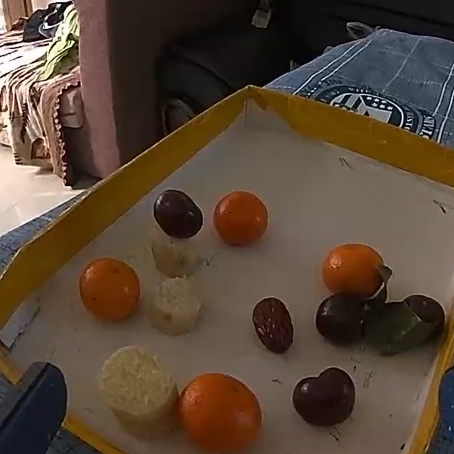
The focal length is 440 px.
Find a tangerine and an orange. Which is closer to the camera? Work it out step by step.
Tangerine: pixel (241, 214), depth ≈ 28.4 cm
Orange: pixel (221, 416), depth ≈ 17.6 cm
Depths: 17.6 < 28.4
Closer to the camera: orange
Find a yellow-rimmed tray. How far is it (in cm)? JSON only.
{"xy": [333, 175], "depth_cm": 36.3}
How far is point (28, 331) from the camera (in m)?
0.233
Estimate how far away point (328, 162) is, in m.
0.377
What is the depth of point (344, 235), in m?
0.310
